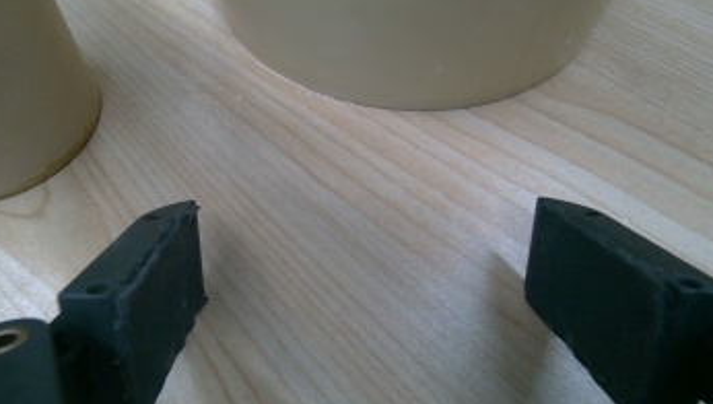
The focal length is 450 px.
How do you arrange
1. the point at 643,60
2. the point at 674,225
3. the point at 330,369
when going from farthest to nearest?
the point at 643,60
the point at 674,225
the point at 330,369

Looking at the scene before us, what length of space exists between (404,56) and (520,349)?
0.241 ft

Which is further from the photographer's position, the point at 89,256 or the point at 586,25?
the point at 586,25

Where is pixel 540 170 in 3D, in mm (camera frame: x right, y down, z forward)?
(49, -9, 123)

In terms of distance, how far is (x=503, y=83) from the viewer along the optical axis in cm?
12.7

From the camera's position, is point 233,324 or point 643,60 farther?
point 643,60

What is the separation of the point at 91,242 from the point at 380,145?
0.257ft

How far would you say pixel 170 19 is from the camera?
0.145m

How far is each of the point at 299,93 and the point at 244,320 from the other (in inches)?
2.67

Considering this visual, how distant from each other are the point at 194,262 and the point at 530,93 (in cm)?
10.7

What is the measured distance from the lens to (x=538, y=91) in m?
0.137

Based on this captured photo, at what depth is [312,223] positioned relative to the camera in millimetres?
112

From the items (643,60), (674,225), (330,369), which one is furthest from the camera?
(643,60)

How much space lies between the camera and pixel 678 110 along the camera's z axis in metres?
0.136

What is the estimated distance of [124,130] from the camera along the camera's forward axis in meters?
0.122

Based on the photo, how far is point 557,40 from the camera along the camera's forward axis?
12.2 cm

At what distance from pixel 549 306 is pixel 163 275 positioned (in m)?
0.069

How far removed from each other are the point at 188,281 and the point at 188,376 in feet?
0.085

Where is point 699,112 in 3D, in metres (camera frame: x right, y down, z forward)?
(0.099, -0.026, 0.136)

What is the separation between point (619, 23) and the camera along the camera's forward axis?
15.3cm

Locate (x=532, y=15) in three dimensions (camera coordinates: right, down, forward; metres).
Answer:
(0.042, -0.044, 0.108)

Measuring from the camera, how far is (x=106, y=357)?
5.7 centimetres
